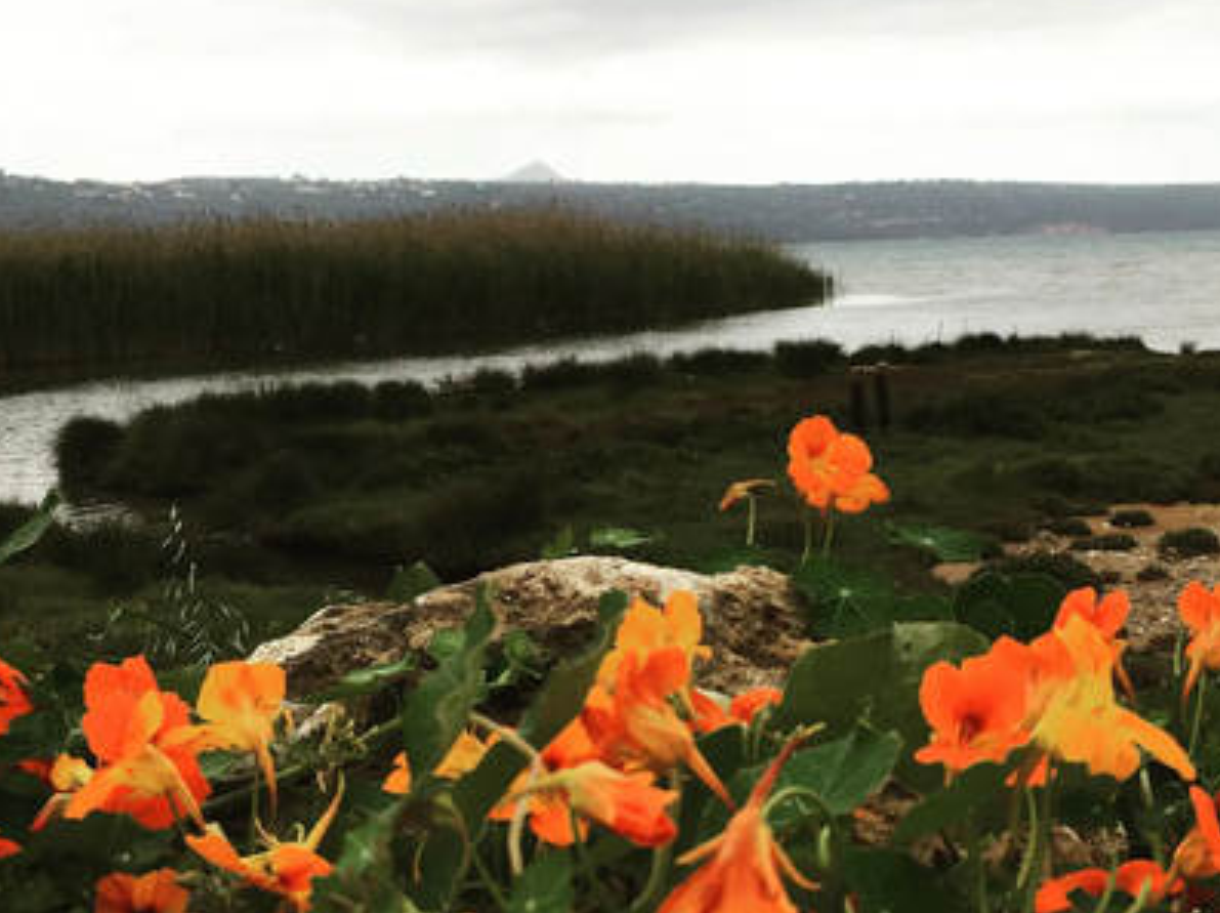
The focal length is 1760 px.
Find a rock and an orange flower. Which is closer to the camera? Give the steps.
Rock: at (563, 619), depth ≈ 102.1 cm
Orange flower: at (742, 899), depth ≈ 49.9 cm
Depths: 49.9 < 102.1
Closer to the camera: orange flower
